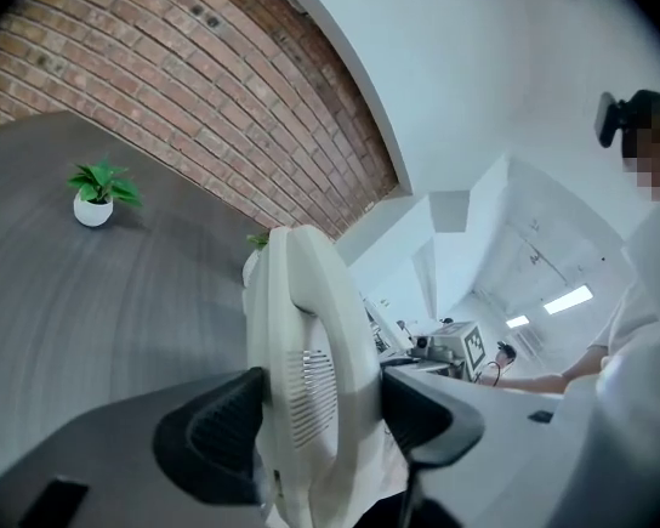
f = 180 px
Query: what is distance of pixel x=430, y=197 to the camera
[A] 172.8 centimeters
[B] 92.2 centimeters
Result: [B]
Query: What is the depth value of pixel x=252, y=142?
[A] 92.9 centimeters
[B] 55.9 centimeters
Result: [B]
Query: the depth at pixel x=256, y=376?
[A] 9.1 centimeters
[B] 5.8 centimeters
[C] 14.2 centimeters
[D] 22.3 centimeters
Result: [A]
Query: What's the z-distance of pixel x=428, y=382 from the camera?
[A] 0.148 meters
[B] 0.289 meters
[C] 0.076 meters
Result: [C]
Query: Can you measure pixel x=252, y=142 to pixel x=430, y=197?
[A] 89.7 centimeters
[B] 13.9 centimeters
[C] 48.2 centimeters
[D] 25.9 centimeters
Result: [A]
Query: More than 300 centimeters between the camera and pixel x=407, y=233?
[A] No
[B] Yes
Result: [A]
